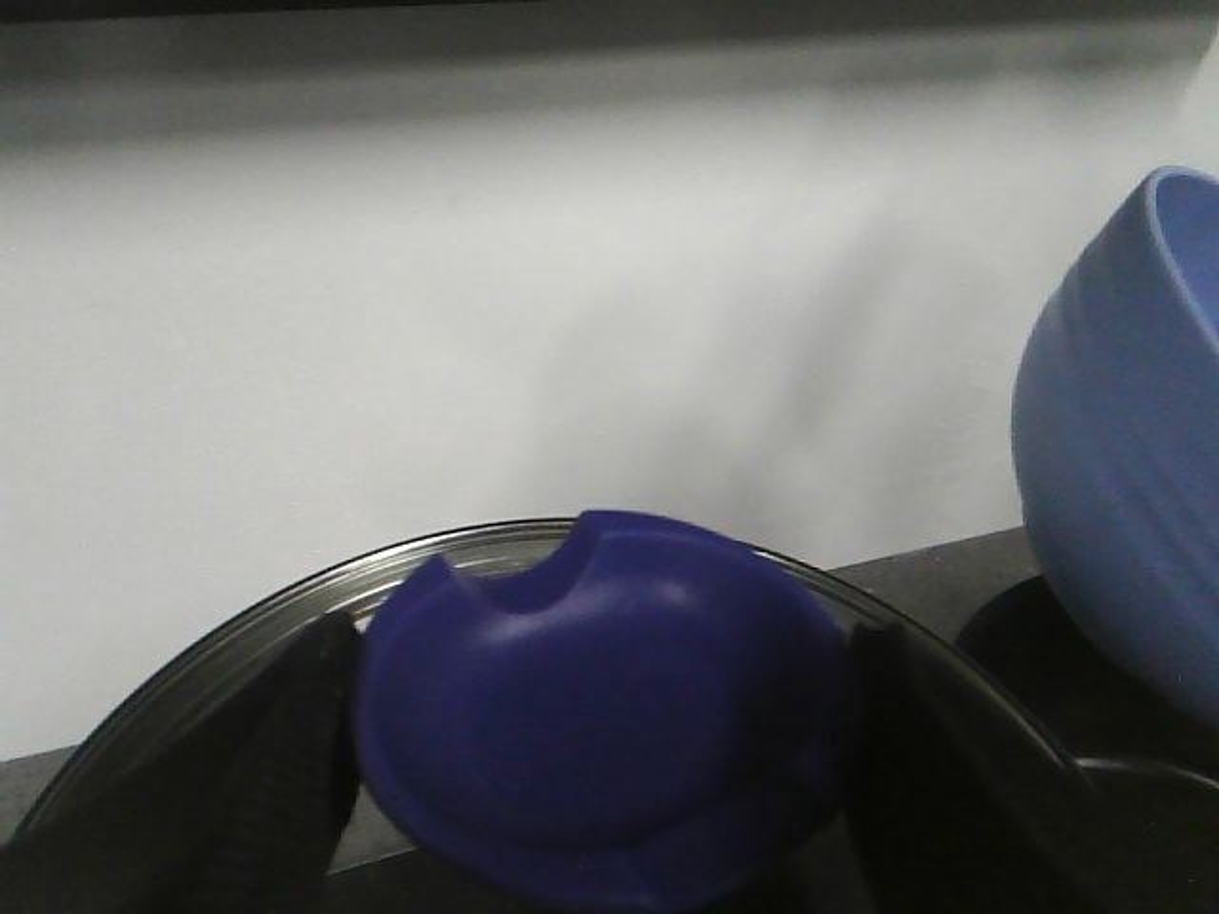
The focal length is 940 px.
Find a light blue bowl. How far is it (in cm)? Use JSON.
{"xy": [1115, 408], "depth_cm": 18.0}
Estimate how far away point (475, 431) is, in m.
0.41
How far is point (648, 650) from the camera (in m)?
0.12
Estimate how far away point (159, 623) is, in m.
0.41
